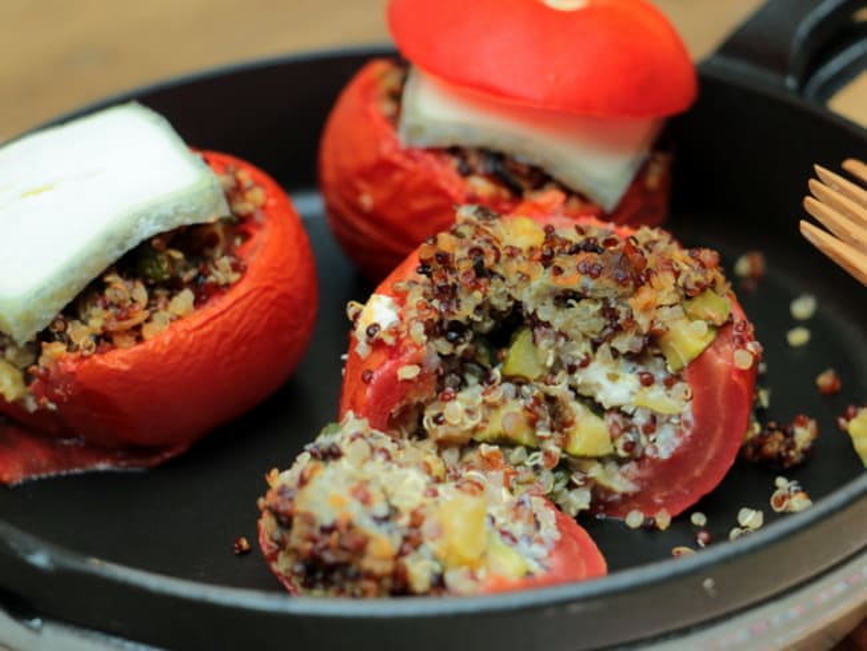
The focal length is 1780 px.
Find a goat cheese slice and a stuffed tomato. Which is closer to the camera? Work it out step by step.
Goat cheese slice: pixel (528, 135), depth ~ 37.5 cm
Stuffed tomato: pixel (562, 359), depth ~ 33.0 cm
Comparison: 33.0 < 37.5
Answer: stuffed tomato
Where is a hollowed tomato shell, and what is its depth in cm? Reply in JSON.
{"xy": [648, 475], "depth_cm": 33.1}
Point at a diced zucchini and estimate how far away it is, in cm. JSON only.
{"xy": [462, 530], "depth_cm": 28.9}
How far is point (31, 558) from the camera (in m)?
0.276
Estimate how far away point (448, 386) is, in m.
0.332
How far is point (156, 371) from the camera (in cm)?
34.4
